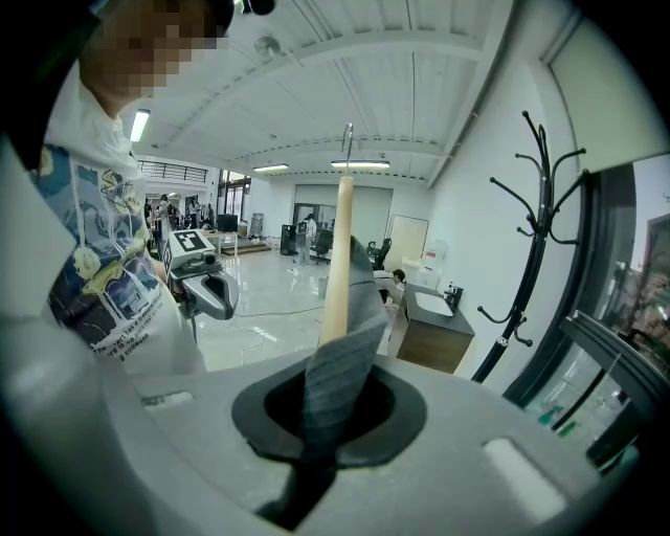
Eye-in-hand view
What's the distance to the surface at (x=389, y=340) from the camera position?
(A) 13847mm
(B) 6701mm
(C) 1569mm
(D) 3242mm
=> C
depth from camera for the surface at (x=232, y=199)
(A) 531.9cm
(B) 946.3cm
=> A
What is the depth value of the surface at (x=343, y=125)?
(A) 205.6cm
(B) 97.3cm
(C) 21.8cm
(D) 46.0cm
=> A
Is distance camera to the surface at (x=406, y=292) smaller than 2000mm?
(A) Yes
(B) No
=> A
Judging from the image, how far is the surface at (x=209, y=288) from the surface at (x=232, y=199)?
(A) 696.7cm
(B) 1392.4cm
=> A
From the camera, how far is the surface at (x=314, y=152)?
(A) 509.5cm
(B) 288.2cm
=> B
